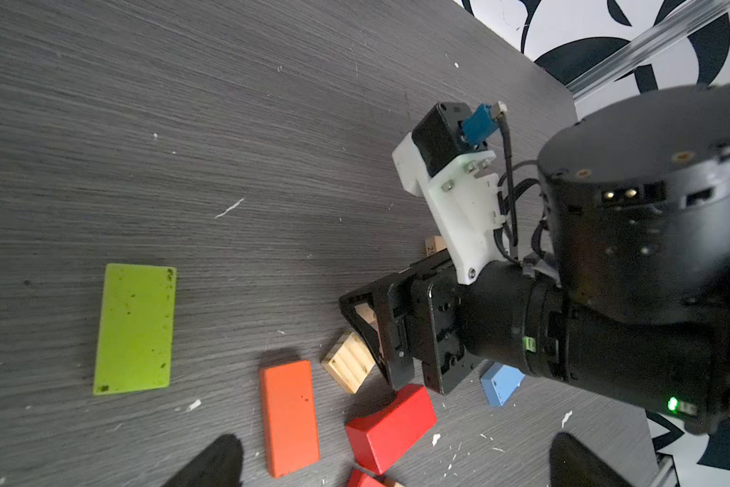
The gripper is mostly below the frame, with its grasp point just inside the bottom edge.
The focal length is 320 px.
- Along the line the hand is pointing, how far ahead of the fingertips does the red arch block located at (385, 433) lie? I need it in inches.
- 3.5 in
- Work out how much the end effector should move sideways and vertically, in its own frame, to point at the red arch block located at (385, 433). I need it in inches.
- 0.1 in left; 4.1 in down
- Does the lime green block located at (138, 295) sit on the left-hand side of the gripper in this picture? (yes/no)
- yes
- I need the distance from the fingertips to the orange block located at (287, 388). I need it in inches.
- 4.9 in
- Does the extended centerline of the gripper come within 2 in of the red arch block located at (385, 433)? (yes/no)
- no
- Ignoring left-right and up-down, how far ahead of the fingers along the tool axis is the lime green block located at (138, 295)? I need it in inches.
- 3.3 in
